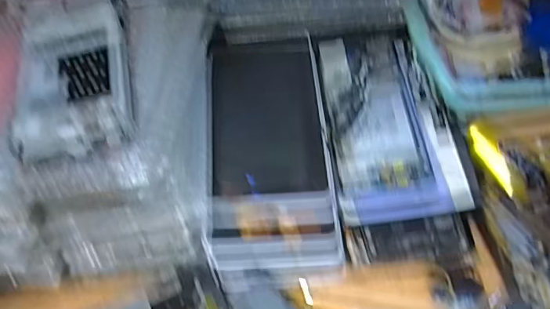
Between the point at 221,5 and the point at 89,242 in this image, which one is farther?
the point at 221,5

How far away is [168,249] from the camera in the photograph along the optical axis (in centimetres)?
33.4

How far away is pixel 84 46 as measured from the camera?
1.038 ft

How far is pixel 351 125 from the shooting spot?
1.258ft

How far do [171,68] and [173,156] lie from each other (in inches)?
2.46

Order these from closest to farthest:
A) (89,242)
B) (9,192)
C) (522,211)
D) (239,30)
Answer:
(9,192)
(89,242)
(522,211)
(239,30)

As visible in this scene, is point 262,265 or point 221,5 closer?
point 262,265

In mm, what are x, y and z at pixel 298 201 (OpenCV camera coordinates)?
(18, 35, 351)

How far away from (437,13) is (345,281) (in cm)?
27.4

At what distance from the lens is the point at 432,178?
1.177ft

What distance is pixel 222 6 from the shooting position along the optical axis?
0.396m

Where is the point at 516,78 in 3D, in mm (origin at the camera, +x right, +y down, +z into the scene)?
(227, -72, 442)

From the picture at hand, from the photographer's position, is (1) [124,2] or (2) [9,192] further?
(1) [124,2]

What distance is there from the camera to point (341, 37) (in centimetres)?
42.8

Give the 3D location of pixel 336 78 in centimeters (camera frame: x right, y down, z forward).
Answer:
(5.4, -6.7, 41.4)

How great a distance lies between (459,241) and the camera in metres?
0.365

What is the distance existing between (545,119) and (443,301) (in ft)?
0.579

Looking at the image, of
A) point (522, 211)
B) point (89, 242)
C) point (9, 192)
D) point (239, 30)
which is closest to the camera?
point (9, 192)

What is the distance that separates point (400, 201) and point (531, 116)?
14.1 centimetres

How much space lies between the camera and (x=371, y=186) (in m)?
0.364

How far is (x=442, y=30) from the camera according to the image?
461 millimetres

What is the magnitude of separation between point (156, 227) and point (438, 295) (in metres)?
0.212

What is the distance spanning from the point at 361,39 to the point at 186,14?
161 mm
